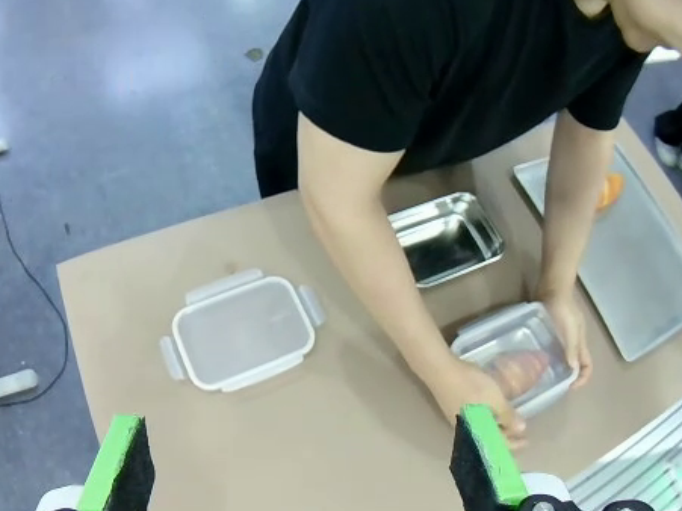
In this image, is the point at x=245, y=384 over 0.4 m away from the camera? Yes or no? yes
Tell me which of the point at x=150, y=129 and the point at x=455, y=70 is more distant from the lens. the point at x=150, y=129
How far into the scene is the point at x=210, y=56, counting from the camera? (Unit: meters) ~2.27 m
